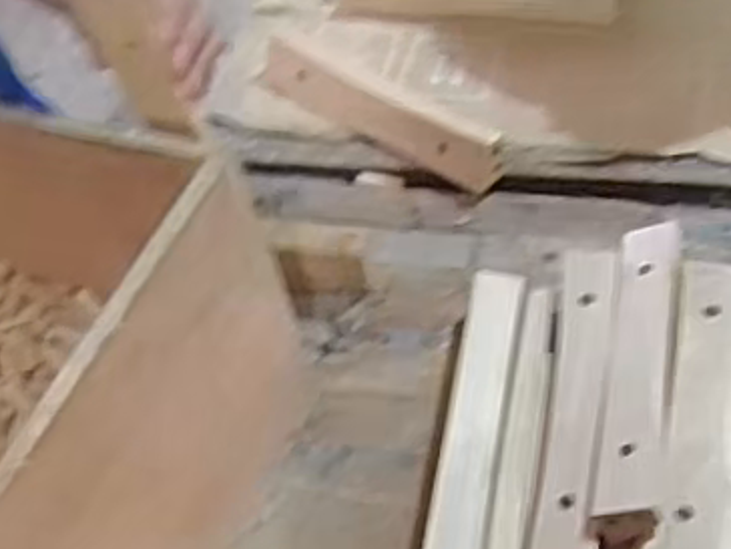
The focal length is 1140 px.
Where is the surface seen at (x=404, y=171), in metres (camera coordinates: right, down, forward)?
(0.034, -0.084, 0.946)

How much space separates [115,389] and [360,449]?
0.254 metres

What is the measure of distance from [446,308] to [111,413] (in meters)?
0.337

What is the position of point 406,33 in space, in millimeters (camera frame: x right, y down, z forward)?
(39, -215, 1037)

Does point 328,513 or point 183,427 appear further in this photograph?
point 328,513

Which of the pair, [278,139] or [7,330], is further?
[278,139]

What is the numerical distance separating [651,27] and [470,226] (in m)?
0.266

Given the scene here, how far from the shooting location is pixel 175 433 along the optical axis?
63.9 centimetres

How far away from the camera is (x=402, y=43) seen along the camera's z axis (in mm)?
1029

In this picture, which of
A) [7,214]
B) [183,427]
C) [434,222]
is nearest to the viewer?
[183,427]

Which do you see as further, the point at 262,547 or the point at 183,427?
the point at 262,547

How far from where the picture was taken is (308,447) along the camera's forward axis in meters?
0.795

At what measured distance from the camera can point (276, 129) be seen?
99.7 centimetres

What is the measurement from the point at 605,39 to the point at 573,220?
19.9 centimetres

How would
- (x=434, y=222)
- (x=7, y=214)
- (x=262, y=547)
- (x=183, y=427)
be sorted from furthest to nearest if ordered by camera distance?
(x=434, y=222)
(x=7, y=214)
(x=262, y=547)
(x=183, y=427)

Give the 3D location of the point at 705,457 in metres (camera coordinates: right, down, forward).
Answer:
(0.208, 0.112, 0.674)

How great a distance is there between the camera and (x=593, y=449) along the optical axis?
687 mm

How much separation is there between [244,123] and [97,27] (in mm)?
278

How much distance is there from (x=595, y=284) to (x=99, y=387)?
0.356m

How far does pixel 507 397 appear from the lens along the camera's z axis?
0.747 m

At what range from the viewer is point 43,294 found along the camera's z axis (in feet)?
2.674

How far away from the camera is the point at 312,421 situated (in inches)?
31.79

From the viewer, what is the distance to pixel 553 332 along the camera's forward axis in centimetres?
76.9
